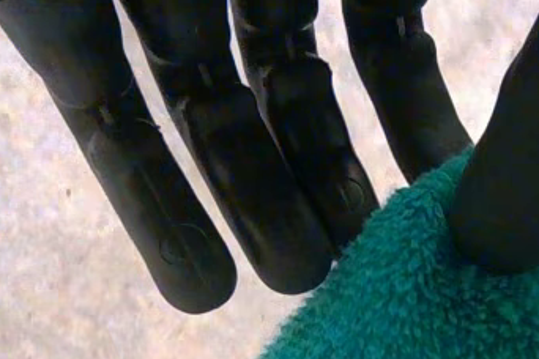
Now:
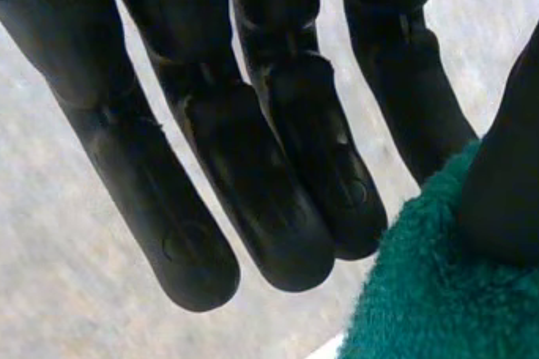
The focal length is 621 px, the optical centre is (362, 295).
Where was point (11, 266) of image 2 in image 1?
out of view
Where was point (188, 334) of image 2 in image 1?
out of view
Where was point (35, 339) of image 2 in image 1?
out of view
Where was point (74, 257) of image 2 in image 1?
[36, 331]
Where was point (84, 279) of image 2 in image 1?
[50, 351]
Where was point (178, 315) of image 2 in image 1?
out of view
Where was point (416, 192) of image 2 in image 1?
hidden
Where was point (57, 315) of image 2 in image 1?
out of view
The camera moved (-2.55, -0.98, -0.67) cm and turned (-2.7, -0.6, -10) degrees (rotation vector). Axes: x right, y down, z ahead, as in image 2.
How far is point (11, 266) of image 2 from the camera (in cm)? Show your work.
In image 1: out of view, so can't triangulate
Depth ≈ 59.0 cm
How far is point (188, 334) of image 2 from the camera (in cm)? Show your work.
In image 1: out of view, so can't triangulate
Depth ≈ 66.6 cm
